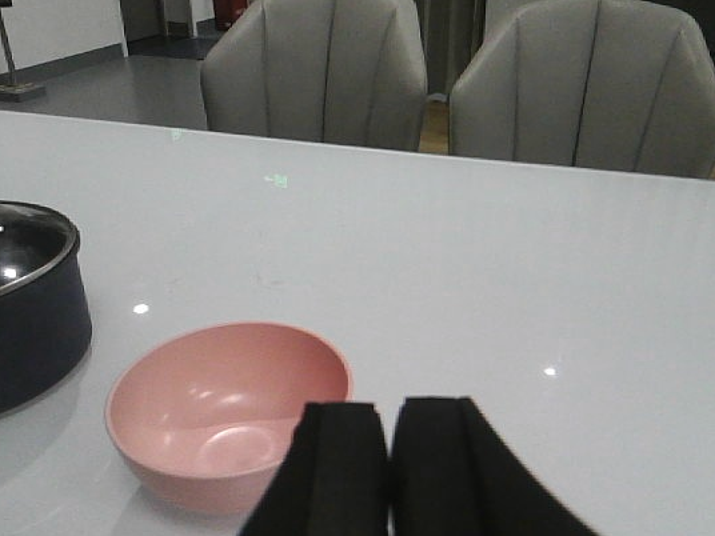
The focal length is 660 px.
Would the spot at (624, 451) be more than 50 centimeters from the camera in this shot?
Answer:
no
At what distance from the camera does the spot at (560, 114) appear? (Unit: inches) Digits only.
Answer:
48.6
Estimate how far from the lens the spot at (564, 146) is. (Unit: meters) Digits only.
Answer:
1.250
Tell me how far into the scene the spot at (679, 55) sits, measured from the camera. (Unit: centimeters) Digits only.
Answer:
111.3
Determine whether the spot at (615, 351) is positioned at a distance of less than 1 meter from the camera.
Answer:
yes
